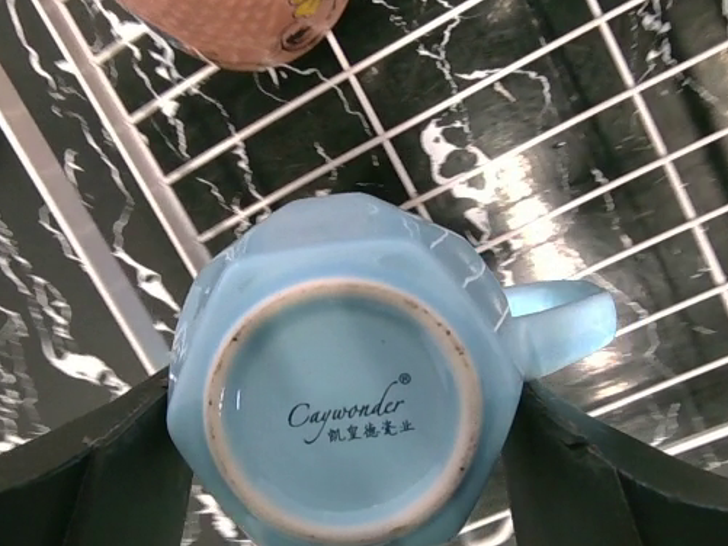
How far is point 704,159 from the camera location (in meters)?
0.241

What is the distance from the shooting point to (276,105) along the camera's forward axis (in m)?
0.259

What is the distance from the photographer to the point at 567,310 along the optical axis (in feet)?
0.435

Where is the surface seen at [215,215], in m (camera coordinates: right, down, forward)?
(-0.070, -0.027, 0.271)

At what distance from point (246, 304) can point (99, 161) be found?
0.219m

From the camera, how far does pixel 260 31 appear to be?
173 millimetres

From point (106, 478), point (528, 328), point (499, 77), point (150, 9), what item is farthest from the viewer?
point (499, 77)

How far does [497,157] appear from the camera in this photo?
0.251 meters

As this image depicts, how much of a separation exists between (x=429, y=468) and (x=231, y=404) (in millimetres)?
36

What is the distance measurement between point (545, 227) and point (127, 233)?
0.198 meters

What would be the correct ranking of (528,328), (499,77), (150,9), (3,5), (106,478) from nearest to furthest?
(106,478) → (528,328) → (150,9) → (499,77) → (3,5)

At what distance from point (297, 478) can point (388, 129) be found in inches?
7.39

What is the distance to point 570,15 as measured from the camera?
0.781 feet

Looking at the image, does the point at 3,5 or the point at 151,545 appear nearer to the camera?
the point at 151,545

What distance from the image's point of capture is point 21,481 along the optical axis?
6.5 centimetres

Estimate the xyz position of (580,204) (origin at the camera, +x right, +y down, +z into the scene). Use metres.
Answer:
(0.095, -0.030, 0.250)

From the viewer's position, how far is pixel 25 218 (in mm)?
283

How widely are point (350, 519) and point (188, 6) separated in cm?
13.2

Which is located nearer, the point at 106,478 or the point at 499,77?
the point at 106,478

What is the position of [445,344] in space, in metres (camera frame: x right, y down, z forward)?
(0.013, 0.012, 0.093)

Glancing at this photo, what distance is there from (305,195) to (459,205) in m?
0.070

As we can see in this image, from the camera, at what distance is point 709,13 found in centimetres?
23.2

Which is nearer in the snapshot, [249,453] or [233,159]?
[249,453]
